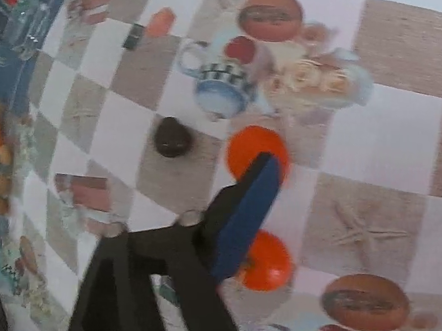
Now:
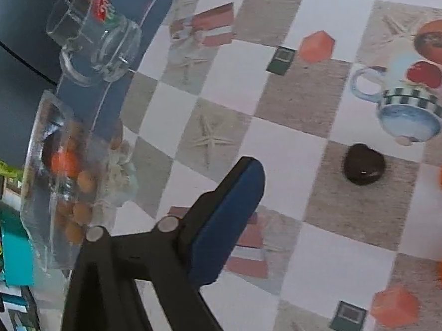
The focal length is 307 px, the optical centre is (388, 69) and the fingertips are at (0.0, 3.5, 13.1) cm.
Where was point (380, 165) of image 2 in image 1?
[185, 139]
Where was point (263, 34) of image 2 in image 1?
[127, 12]
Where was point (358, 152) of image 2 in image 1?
[166, 124]
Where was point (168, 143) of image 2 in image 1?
[55, 115]
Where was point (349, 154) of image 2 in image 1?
[160, 126]
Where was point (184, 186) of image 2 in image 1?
[64, 155]
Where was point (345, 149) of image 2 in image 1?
[160, 121]
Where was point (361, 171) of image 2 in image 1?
[164, 144]
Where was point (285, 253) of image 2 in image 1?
[124, 218]
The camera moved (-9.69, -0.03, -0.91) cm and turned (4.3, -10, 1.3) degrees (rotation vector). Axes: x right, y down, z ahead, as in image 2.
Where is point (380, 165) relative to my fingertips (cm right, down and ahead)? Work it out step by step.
Match in image 1: (185, 139)
Lens distortion: too large to triangulate
Depth by eye ≈ 18.6 cm
Right of the camera ≈ -0.5 cm
Down from the camera ≈ 6.1 cm
From the fingertips = (right, down, depth) − fingertips = (-0.5, 6.1, 18.6) − (0.0, 3.5, 13.1) = (-0.5, 2.6, 5.5) cm
If I closed now, would that point be between the fingertips? no
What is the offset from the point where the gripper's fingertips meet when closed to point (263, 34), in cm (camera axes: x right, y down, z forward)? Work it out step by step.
Match in image 1: (127, 12)
Lens distortion: too large to triangulate
Depth by eye ≈ 26.1 cm
Right of the camera ≈ -11.3 cm
Down from the camera ≈ -3.1 cm
From the fingertips = (right, down, depth) − fingertips = (-11.3, -3.1, 26.1) − (0.0, 3.5, 13.1) = (-11.3, -6.6, 13.0) cm
If I closed now, would that point be between the fingertips? no
